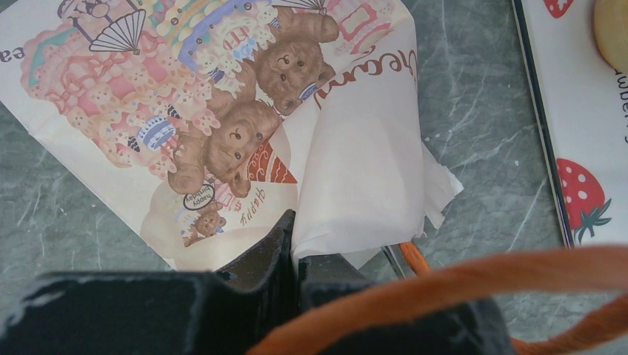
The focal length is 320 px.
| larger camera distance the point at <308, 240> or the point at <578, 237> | The point at <578, 237>. |
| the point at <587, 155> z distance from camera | 12.3 in. |
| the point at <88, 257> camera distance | 11.1 in. |
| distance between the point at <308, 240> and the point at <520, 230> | 11.5 in. |
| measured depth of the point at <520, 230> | 12.3 in. |
